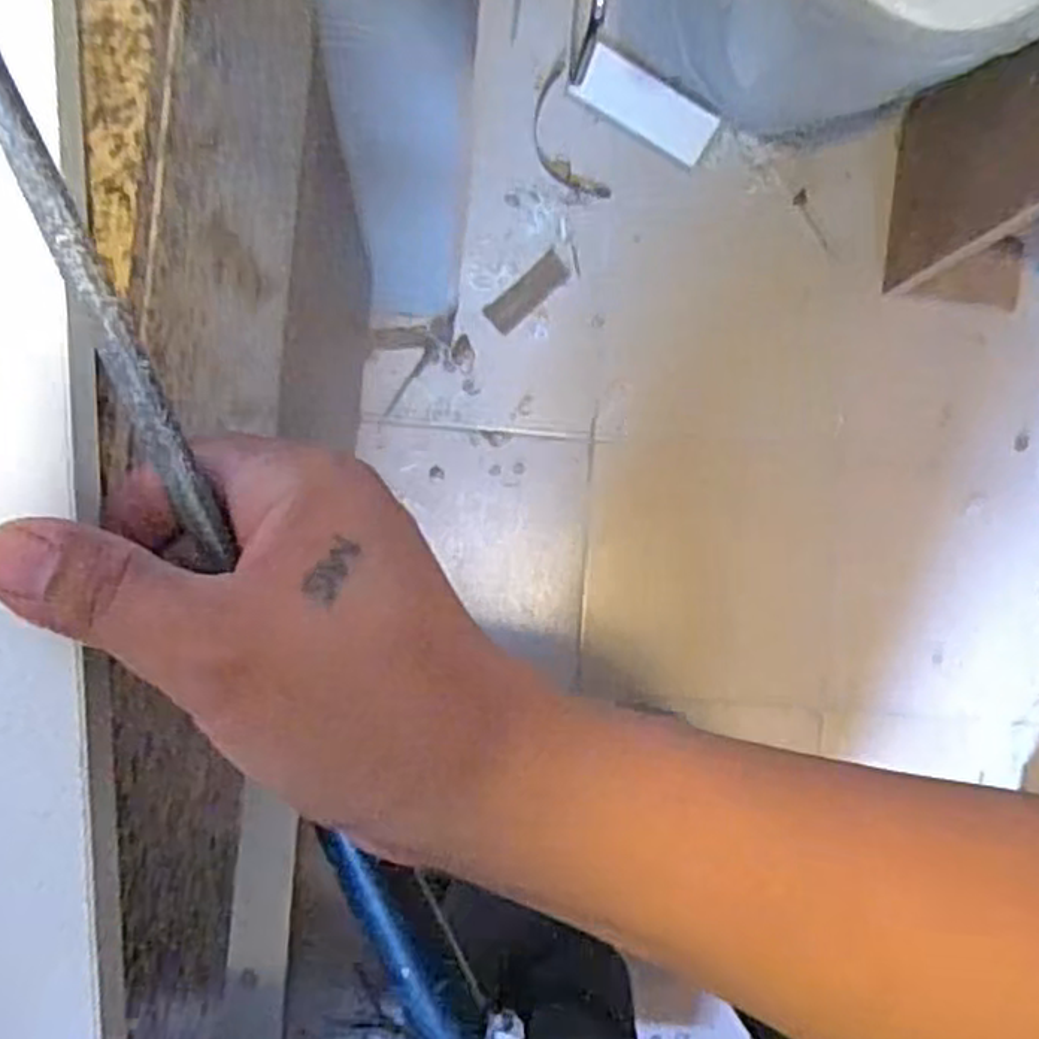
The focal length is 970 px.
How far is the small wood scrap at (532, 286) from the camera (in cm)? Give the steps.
Opposite edges: (492, 326), (565, 259)
Actual span ~ 12.0 cm
Span in pixels = sqrt((565 - 492)**2 + (326 - 259)**2) = 99 px
Distance = focal length * actual span / span in pixels = 970 * 12.0 / 99 = 117.6 cm
